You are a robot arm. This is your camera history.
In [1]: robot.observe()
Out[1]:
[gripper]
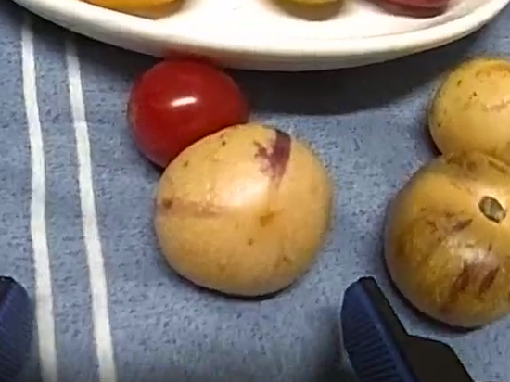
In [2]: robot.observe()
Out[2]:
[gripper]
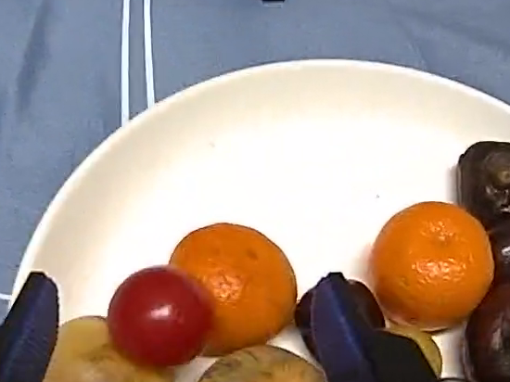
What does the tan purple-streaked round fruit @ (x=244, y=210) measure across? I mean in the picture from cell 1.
4.0 cm, roughly.
